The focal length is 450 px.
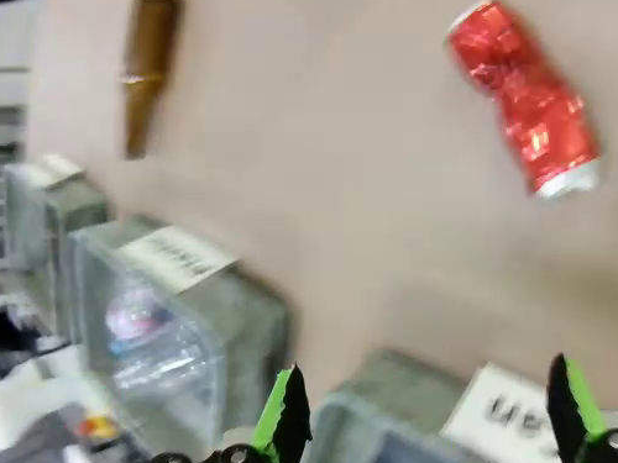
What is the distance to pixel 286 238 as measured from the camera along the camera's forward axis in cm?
41.2

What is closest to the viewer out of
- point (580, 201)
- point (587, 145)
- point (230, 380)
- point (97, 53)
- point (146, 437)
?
point (587, 145)

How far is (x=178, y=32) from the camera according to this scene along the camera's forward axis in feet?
1.537

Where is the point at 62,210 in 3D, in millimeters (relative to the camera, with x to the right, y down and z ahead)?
(-323, -29, 532)

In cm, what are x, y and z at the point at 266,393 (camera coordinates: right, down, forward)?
(-4.3, 15.6, 41.6)

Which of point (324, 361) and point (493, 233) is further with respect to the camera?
point (324, 361)

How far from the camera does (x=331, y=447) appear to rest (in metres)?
0.385

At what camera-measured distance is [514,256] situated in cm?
29.4

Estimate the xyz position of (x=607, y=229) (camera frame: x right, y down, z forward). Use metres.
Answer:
(0.196, -0.003, 0.253)

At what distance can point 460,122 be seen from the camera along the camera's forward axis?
304mm

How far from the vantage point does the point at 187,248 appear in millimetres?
467

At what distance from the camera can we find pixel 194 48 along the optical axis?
0.455 meters

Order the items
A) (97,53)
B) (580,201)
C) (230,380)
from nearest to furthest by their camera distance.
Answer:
(580,201)
(230,380)
(97,53)

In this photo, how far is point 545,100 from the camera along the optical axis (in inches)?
8.79

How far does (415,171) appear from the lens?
1.083 ft

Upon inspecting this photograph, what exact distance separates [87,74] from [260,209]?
1.322ft

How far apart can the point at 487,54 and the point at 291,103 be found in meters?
0.190

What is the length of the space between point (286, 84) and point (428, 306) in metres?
0.227

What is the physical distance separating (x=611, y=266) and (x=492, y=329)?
10.0cm

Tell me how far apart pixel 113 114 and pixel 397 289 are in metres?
0.448

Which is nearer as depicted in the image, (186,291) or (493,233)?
(493,233)

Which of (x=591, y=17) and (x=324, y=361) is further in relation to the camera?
(x=324, y=361)

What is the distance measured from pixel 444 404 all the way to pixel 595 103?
0.237 meters
